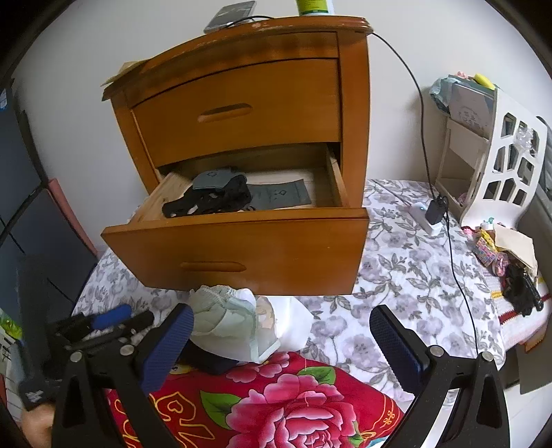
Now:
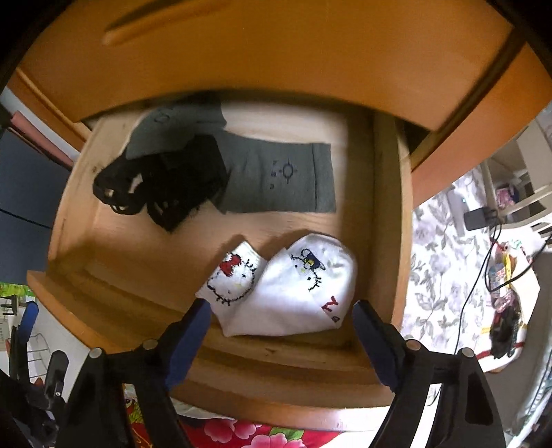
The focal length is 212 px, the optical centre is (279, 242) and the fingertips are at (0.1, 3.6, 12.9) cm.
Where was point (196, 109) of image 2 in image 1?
[230, 171]
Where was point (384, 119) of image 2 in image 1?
[327, 158]
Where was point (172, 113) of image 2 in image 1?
[217, 172]
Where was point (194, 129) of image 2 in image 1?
[231, 176]
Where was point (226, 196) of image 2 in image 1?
[251, 206]
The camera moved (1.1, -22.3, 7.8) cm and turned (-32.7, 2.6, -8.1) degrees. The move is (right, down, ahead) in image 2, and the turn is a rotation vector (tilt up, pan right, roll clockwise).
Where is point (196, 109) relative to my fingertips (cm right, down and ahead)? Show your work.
Match in image 1: (230, 171)
Lens distortion: too large to triangulate
Depth by eye ≈ 19.5 cm
Right of the camera ≈ -9.6 cm
Down from the camera ≈ -15.5 cm
From the fingertips = (right, down, depth) - fingertips = (-9.6, -15.5, 19.5) - (0.1, 3.6, 12.9) = (-9.7, -19.1, 6.6) cm
Between the fingers? no
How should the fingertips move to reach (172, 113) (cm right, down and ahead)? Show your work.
Match in image 1: (217, 172)
Lens distortion: too large to triangulate
Depth by eye ≈ 18.5 cm
Right of the camera ≈ -12.2 cm
Down from the camera ≈ -14.7 cm
From the fingertips = (right, down, depth) - fingertips = (-12.2, -14.7, 18.5) - (0.1, 3.6, 12.9) = (-12.3, -18.3, 5.6) cm
Between the fingers? no
